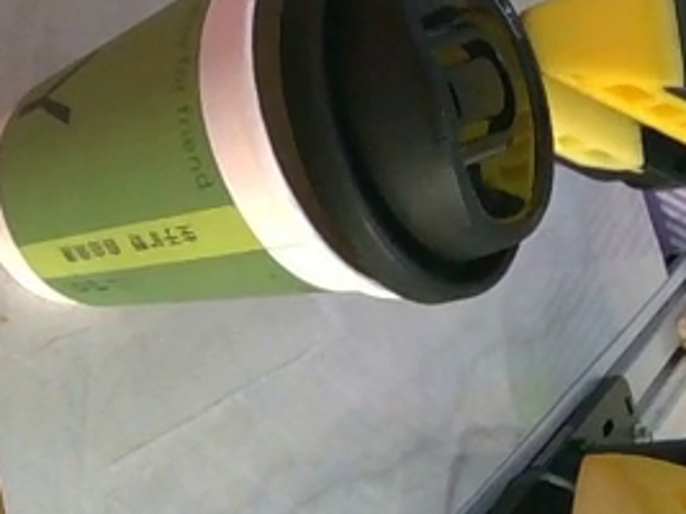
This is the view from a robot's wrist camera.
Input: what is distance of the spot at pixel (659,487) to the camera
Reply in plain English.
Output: From where the picture was taken, the spot at pixel (659,487) is about 86 millimeters away.
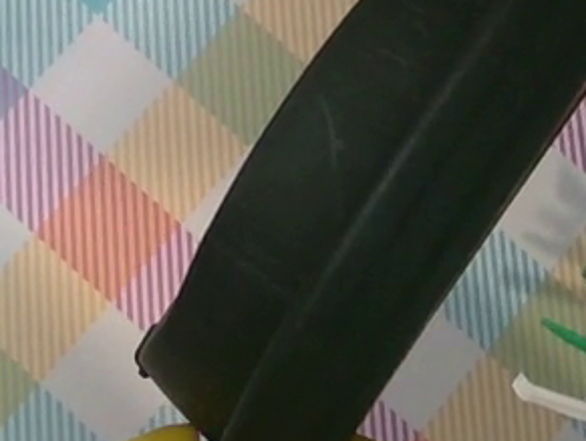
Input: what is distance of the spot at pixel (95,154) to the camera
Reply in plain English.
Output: From where the picture was taken, the spot at pixel (95,154) is about 670 millimeters away.
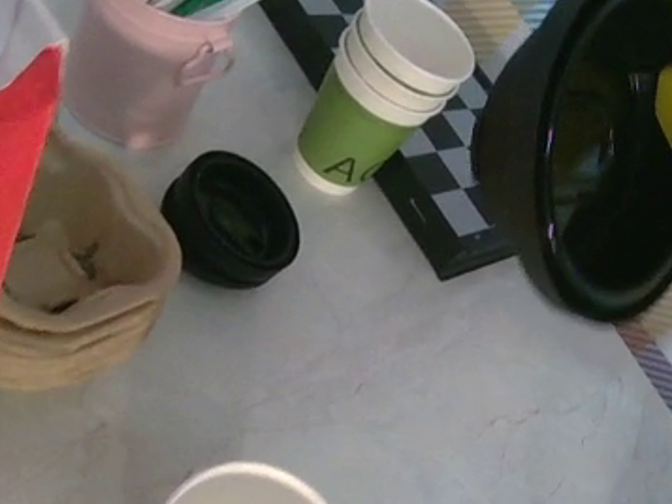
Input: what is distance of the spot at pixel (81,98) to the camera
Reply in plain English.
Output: From where the picture was taken, the spot at pixel (81,98) is about 515 millimeters away.
